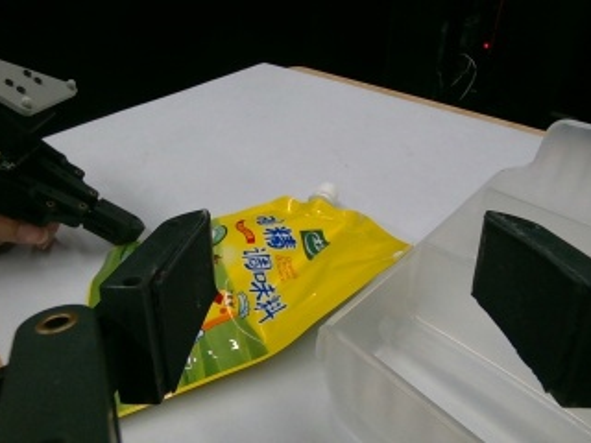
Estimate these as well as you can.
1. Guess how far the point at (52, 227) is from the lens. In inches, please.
12.4
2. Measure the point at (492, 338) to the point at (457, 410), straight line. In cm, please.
4.3
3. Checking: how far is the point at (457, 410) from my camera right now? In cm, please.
20.8
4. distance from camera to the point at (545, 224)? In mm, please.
242
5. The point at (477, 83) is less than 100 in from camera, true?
yes
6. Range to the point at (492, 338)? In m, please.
0.217
